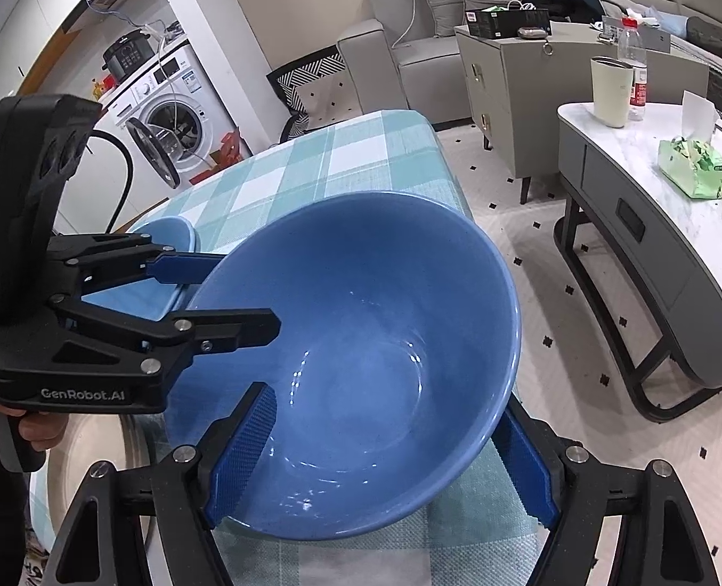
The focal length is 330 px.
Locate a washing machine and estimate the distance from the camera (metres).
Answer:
(171,117), 1.322 metres

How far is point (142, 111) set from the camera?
4.087 ft

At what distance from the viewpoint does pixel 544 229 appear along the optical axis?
78.3 cm

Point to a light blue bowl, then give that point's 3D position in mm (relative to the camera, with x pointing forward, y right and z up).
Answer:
(165, 235), at (255, -177, 53)

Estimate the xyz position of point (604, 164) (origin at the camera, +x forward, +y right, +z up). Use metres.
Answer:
(0.407, 0.406, 0.224)

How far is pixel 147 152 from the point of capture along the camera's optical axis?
141.1cm

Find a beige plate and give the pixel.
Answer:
(99, 439)

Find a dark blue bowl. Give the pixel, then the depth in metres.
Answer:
(363, 341), 0.192 metres

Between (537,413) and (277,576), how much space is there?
557 millimetres

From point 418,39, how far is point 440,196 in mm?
1686

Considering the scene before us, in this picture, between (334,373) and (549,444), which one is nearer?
(549,444)

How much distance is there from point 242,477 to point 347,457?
0.08 metres

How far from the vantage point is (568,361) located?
0.56 metres

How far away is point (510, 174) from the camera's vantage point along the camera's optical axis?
96.4 cm

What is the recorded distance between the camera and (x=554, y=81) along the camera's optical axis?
0.53 metres

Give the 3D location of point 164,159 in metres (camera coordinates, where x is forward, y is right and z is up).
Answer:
(1.208, -0.902, 0.615)

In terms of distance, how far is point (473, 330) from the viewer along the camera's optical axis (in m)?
0.14

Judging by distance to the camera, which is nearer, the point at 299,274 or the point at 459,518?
the point at 459,518

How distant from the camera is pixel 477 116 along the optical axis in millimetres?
943

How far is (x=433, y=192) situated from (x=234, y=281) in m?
0.20

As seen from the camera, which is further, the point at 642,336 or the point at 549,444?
the point at 642,336
